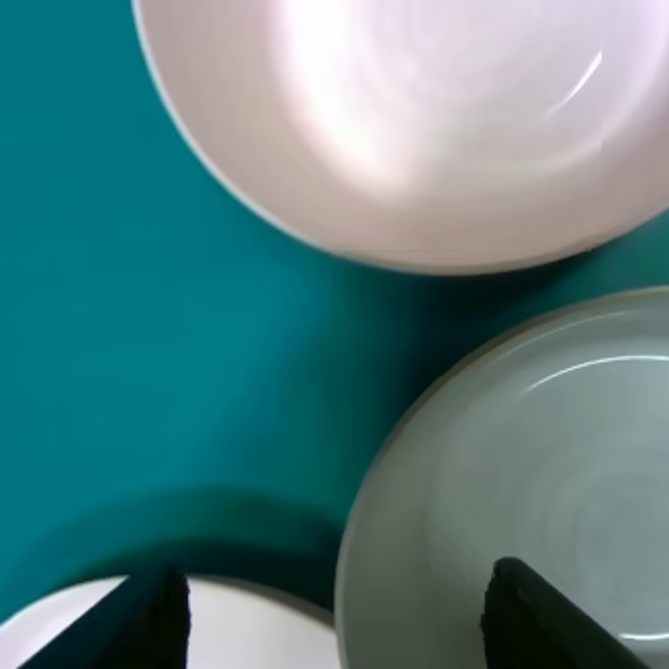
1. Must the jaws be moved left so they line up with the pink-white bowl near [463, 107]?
no
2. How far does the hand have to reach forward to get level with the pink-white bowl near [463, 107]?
9.0 centimeters
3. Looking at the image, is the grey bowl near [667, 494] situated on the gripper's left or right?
right
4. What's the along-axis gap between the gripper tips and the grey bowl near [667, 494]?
4.9 centimeters
